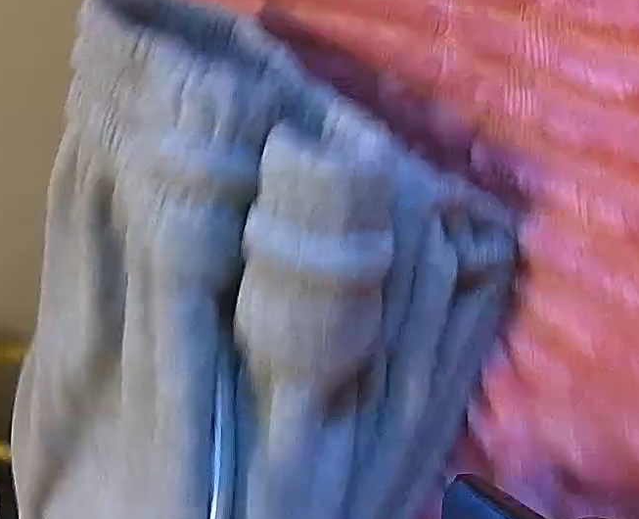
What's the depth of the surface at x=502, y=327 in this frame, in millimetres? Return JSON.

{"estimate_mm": 169}

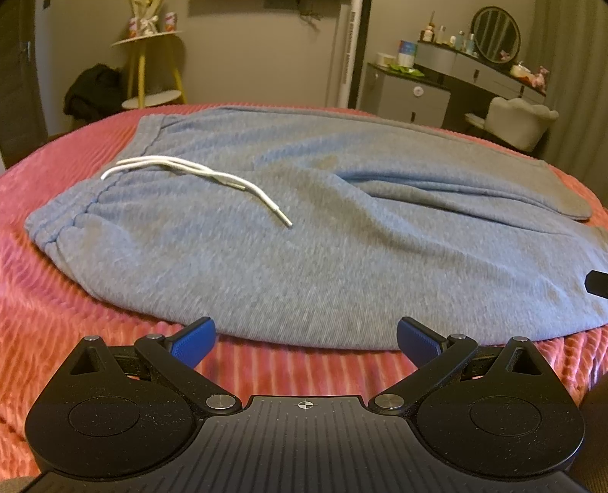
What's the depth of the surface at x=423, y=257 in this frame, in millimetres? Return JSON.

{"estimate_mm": 279}

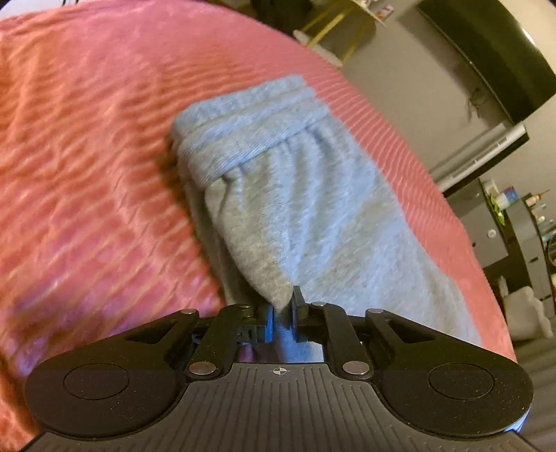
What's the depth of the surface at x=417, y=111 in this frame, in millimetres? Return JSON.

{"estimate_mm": 1445}

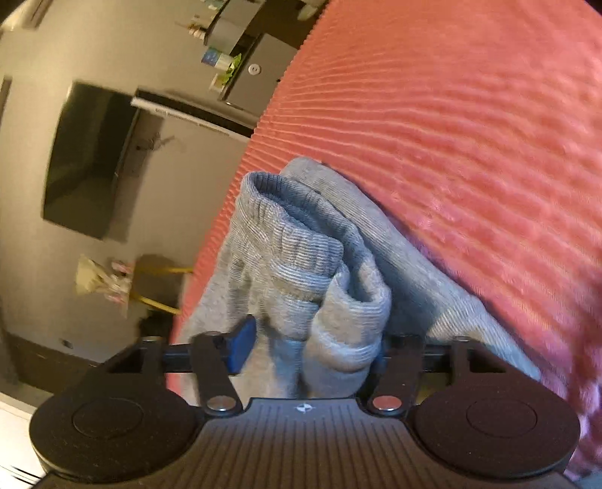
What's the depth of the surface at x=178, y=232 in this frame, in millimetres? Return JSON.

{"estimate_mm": 1881}

